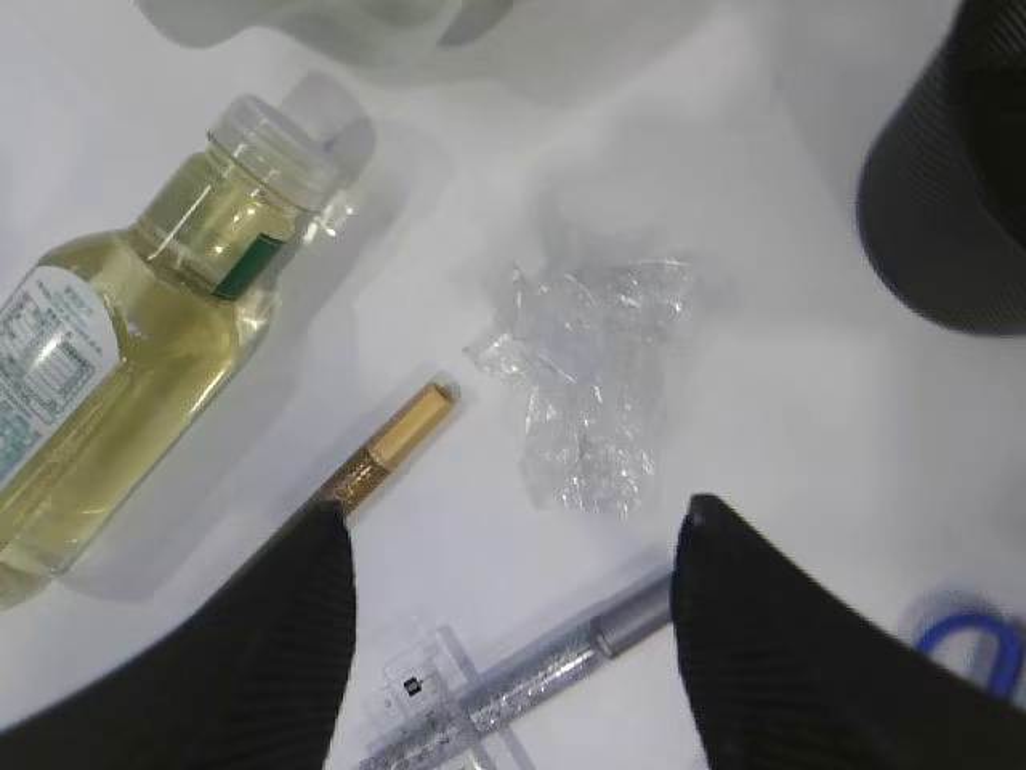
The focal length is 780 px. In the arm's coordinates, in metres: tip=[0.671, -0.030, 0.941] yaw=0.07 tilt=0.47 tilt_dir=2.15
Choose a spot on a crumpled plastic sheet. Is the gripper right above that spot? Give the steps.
Crumpled plastic sheet: pixel (590, 393)
Going straight down, the gripper lands at: (605, 420)
Error right in the picture ≈ -0.005 m
Error up in the picture ≈ 0.008 m
Picture right, in the arm's axes = (cos(yaw), sin(yaw)) = (cos(0.07), sin(0.07)) = (0.998, 0.070)
Picture up, in the arm's axes = (-sin(yaw), cos(yaw)) = (-0.070, 0.998)
Move = error right · picture right + error up · picture up = -0.005 · (0.998, 0.070) + 0.008 · (-0.070, 0.998) = (-0.006, 0.008) m
Target = tip + move = (0.671, -0.030) + (-0.006, 0.008) = (0.665, -0.022) m
Distance to move = √((-0.006)² + 0.008²) = 0.010 m
Lined up (within 0.02 m)? 0.010 < 0.02, so yes
